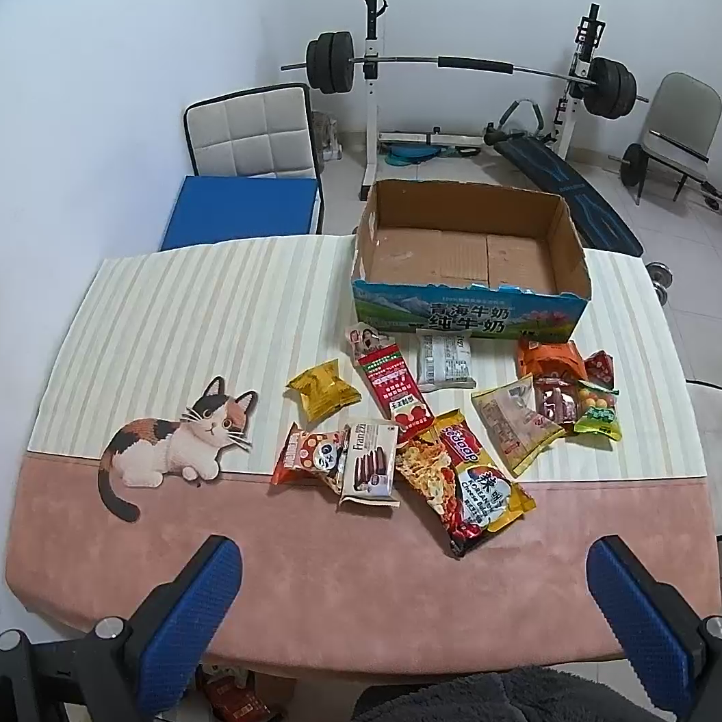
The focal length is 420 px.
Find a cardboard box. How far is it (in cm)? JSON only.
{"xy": [469, 257], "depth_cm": 66.6}
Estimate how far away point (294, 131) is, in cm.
96.4
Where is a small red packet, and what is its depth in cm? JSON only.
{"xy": [377, 356], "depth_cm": 56.8}
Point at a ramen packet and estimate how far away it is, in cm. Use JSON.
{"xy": [445, 464], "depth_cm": 48.7}
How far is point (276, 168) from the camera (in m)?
1.058
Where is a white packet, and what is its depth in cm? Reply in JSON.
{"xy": [442, 353], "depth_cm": 56.5}
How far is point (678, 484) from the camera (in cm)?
50.9
